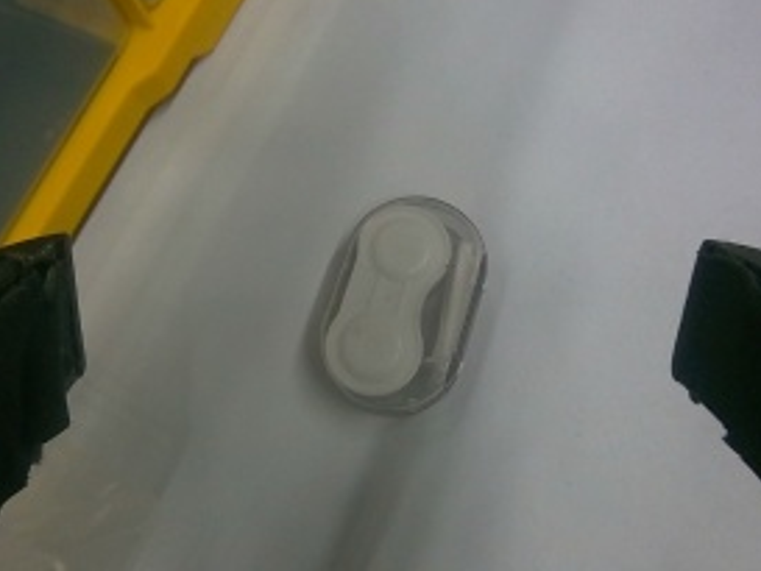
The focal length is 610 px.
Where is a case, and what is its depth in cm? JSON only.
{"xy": [400, 307], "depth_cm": 17.2}
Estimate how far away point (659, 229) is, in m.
0.19
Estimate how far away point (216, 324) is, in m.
0.20
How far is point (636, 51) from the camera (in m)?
0.21
